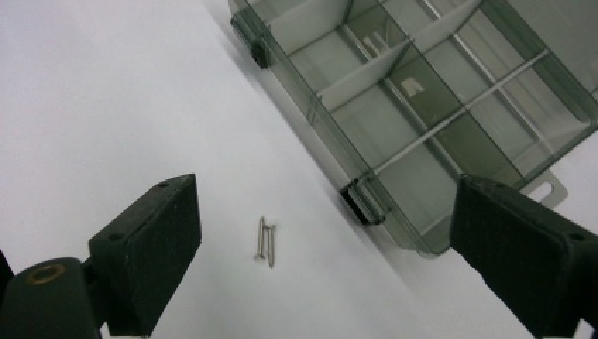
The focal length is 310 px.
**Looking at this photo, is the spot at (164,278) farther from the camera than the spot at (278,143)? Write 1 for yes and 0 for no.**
0

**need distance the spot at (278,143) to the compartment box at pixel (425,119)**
3.7 in

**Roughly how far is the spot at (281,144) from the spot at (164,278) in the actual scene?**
5.0 in

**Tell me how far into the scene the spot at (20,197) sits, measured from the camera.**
6.9 in

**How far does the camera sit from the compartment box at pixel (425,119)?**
7.7 in

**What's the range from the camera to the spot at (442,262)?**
7.2 in

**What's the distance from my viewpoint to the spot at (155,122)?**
7.5 in

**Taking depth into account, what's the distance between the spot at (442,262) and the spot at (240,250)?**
4.7 in

